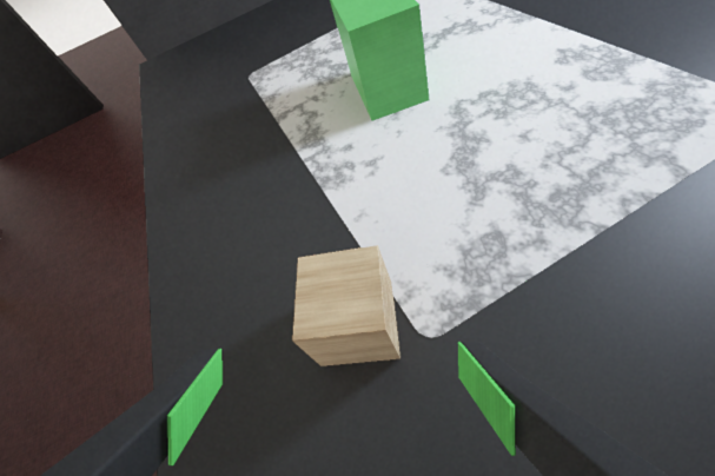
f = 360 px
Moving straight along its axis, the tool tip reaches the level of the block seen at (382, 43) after 20 centimetres.
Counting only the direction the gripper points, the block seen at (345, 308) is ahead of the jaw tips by 9 centimetres.
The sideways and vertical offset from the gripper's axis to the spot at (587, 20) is 25 centimetres right and 23 centimetres up.
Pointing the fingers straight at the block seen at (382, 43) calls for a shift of 4 centimetres right and 18 centimetres up.
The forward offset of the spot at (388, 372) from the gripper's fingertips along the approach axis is 11 centimetres.
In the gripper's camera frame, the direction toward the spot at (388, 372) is down.
